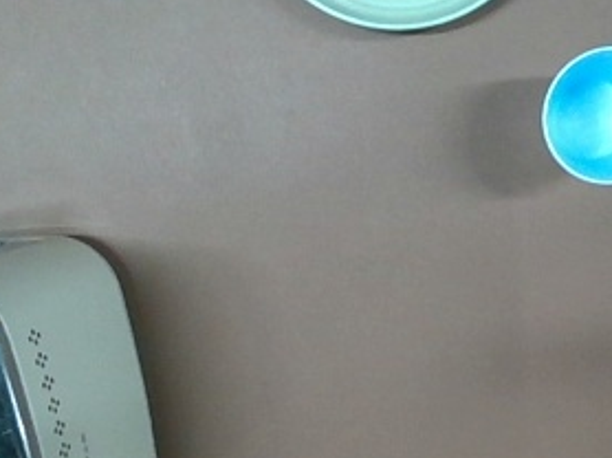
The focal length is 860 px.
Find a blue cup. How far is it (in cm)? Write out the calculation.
Position in the image: (610, 104)
Edges: (610, 47), (610, 183)
Apparent size = 183 − 47 = 136 px
Real size ≈ 7.8 cm
Distance from the camera = focal length × real size / apparent size = 860 × 7.8 / 136 = 49.3 cm
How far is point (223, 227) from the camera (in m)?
0.593
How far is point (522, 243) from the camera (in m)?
0.585
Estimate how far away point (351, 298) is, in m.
0.599
